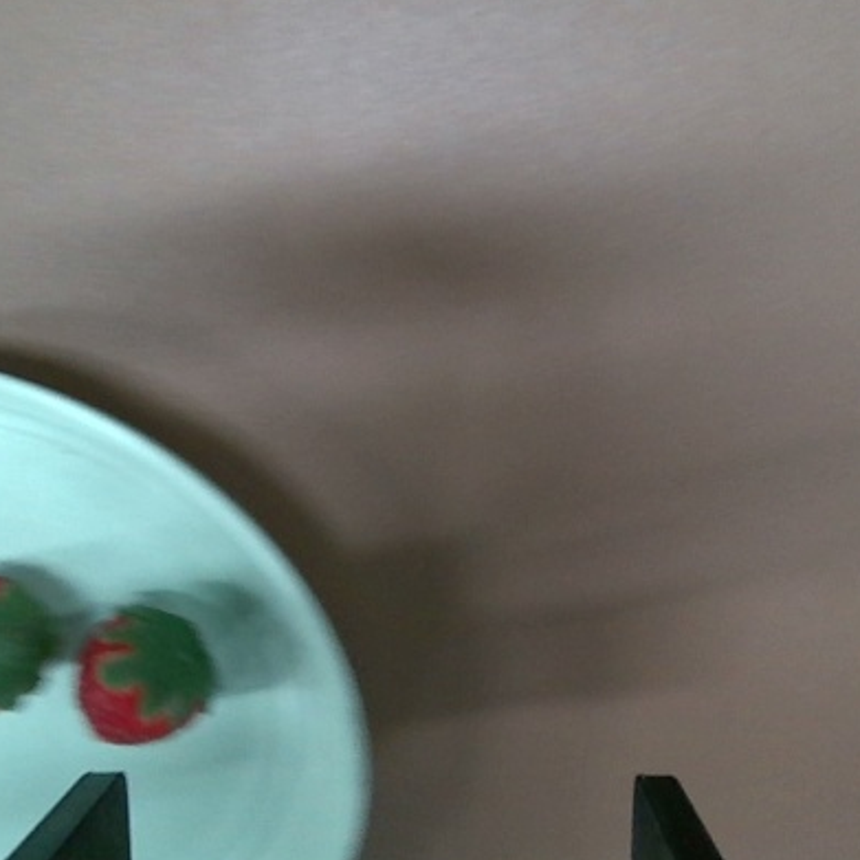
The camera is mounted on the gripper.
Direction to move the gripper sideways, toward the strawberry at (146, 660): left.
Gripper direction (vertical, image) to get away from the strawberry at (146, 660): down.
